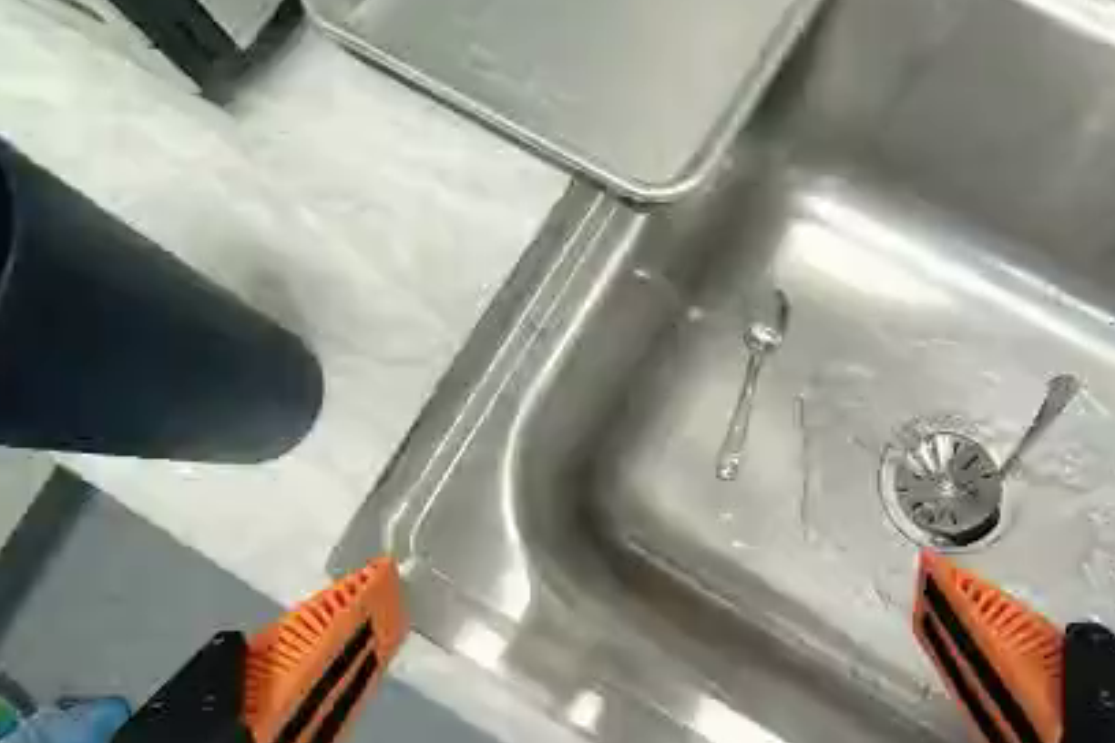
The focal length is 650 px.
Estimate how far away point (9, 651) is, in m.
1.163
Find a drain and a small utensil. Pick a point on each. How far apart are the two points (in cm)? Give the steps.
Drain: pixel (941, 487), depth ≈ 51.2 cm
Small utensil: pixel (766, 331), depth ≈ 51.9 cm
Difference in the image plane ≈ 18.4 cm
Depth difference = 51.9 - 51.2 = 0.7 cm
Straight-line distance = sqrt(difference in the image plane^2 + depth difference^2) = sqrt(18.4^2 + 0.7^2) = 18.4 cm
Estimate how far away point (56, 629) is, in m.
1.168
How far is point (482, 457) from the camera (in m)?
0.310
